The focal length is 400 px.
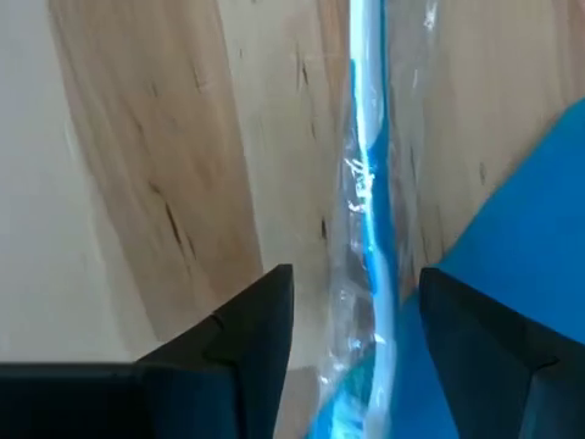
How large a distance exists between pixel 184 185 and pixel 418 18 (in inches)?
3.09

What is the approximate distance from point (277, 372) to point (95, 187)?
0.07 meters

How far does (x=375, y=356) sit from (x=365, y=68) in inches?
3.24

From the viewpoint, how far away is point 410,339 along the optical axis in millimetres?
114

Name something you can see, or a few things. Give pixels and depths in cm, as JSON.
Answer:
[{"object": "blue toothbrush", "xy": [366, 209], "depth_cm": 11.1}]

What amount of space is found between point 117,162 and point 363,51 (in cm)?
7.3

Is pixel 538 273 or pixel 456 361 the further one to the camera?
pixel 538 273

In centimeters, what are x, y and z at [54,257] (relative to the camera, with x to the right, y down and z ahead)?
(-6.6, 1.1, 11.4)

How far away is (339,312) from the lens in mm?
115

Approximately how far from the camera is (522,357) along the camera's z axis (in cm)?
5.8

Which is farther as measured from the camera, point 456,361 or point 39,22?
point 39,22

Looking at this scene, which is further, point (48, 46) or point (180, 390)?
point (48, 46)

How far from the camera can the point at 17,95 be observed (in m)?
0.11

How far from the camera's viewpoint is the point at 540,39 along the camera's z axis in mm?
105

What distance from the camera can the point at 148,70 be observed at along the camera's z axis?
108 millimetres

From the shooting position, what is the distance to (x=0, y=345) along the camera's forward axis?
0.383 feet

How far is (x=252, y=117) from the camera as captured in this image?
0.11 m

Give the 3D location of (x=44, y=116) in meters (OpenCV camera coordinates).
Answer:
(-0.065, -0.027, 0.109)
